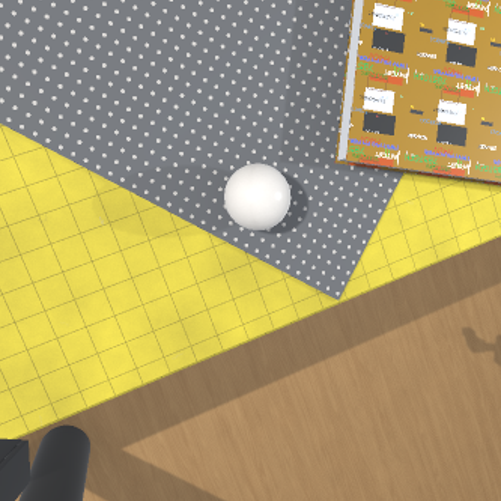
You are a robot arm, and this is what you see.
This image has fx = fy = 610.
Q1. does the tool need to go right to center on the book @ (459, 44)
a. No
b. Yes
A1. b

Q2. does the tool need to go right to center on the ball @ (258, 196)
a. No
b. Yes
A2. a

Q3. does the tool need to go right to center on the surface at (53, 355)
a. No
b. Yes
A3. a

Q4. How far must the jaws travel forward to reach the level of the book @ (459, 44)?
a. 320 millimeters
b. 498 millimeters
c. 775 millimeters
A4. a

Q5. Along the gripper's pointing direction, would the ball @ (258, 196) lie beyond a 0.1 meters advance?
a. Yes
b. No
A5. a

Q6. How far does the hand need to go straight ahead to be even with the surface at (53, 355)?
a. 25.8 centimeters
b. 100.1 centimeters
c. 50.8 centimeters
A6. a

